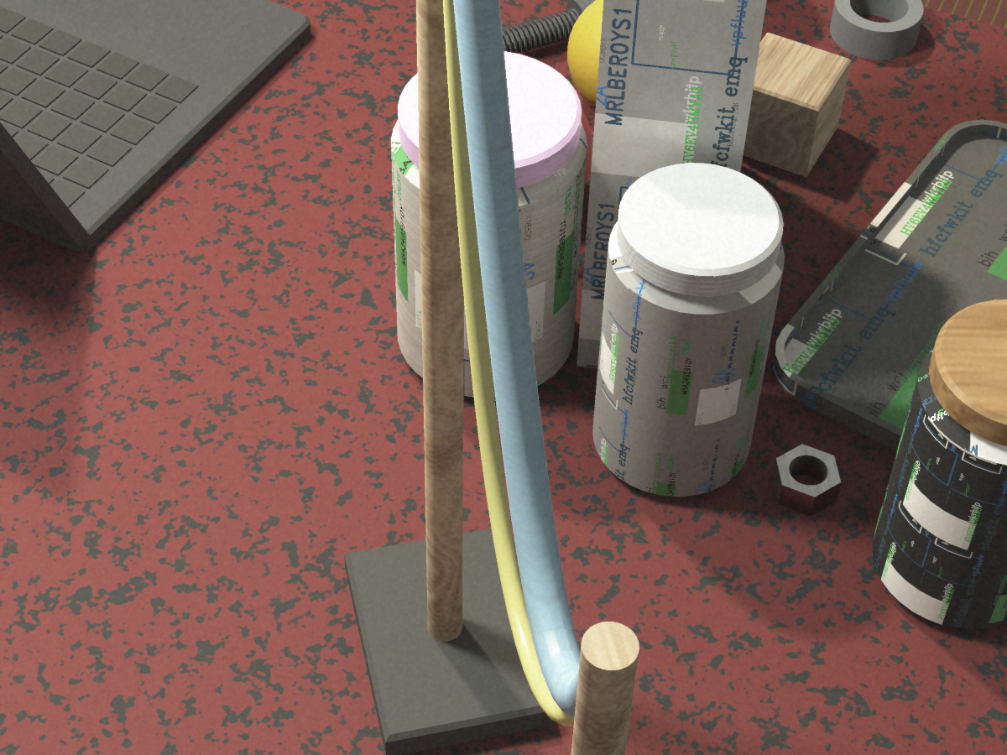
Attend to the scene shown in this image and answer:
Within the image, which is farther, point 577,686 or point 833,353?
point 833,353

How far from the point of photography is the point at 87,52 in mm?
986

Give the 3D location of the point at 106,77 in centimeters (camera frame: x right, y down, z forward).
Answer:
(-20.8, -15.7, 97.3)

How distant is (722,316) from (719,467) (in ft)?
0.320

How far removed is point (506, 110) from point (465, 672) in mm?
317

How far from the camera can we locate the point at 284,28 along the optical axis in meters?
1.005

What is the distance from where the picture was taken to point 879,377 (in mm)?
855

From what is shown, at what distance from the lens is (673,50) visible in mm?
718

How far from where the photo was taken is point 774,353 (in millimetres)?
863

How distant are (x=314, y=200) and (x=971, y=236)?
327 millimetres

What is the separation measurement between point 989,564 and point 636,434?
15.3 centimetres

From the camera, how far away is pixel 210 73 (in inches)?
38.51

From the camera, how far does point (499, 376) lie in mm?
491

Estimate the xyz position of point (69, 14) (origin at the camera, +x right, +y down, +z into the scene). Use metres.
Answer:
(-0.236, -0.197, 1.009)

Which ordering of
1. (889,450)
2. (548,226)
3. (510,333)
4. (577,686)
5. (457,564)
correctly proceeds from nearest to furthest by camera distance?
(577,686)
(510,333)
(457,564)
(548,226)
(889,450)

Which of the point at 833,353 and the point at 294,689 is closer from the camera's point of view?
the point at 294,689

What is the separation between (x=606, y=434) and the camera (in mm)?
799
